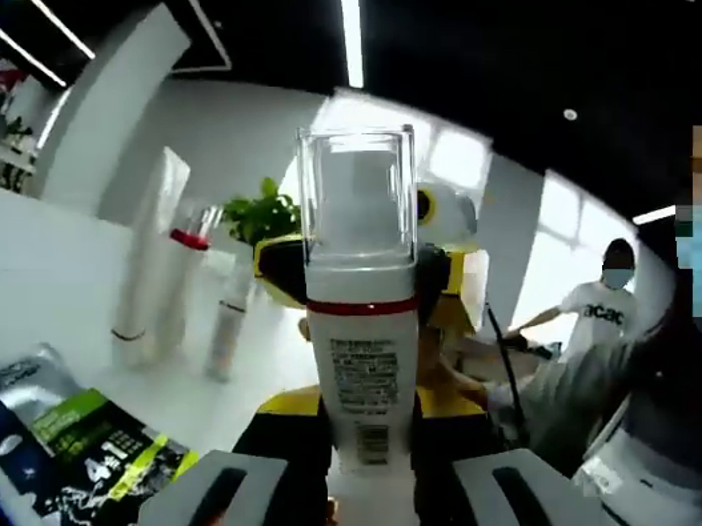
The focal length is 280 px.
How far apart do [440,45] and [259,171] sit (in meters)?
2.031

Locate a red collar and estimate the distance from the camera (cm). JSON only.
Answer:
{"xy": [189, 240], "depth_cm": 24.6}

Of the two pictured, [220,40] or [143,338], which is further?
[220,40]

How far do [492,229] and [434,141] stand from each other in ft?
3.394

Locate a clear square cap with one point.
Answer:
(360, 208)

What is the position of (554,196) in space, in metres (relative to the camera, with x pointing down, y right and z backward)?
(-0.699, 2.150, -2.376)

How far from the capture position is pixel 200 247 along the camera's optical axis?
0.842 feet

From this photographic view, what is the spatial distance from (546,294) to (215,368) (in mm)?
2883

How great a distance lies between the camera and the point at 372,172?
0.243 feet

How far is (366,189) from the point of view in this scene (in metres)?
0.075

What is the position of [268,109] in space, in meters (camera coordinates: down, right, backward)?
(-1.635, -0.905, -2.640)

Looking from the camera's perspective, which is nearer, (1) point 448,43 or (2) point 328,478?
(2) point 328,478

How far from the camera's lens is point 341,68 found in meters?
2.423

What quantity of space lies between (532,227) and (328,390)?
9.582ft

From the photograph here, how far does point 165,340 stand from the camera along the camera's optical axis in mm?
239

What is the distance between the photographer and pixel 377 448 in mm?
92

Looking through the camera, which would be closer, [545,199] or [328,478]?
[328,478]

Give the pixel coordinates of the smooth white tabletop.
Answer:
(16,281)

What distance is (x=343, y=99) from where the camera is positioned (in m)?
2.636

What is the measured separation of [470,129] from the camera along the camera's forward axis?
8.374ft
